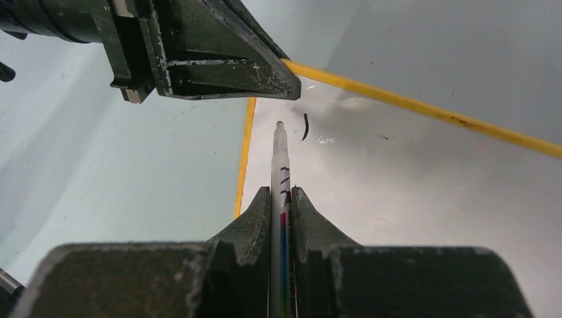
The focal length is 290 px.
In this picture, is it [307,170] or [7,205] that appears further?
[7,205]

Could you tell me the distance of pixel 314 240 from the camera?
8.0cm

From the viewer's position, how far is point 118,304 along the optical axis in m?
0.03

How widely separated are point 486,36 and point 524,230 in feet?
0.93

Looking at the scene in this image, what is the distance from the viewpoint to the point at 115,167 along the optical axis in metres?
0.36

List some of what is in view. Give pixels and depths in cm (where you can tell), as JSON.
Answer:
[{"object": "short stroke", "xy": [306, 126], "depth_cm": 20.6}, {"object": "marker", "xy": [281, 162]}]

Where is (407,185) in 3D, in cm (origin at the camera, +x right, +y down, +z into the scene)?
(9.1, 1.8, 20.6)

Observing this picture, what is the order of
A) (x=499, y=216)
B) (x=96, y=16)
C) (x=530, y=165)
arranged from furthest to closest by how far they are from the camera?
(x=499, y=216), (x=530, y=165), (x=96, y=16)

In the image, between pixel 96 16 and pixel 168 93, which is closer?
pixel 96 16

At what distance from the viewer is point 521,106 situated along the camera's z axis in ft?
1.16

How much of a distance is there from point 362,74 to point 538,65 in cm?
22.5

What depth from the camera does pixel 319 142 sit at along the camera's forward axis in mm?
211

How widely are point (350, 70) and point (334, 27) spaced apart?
67 millimetres

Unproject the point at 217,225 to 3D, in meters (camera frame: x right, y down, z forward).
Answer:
(-0.078, 0.078, 0.341)

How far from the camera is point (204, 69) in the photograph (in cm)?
17.7

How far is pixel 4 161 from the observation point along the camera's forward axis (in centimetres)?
37.0

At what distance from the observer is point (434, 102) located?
14.09 inches

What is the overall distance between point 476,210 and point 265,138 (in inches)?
6.48
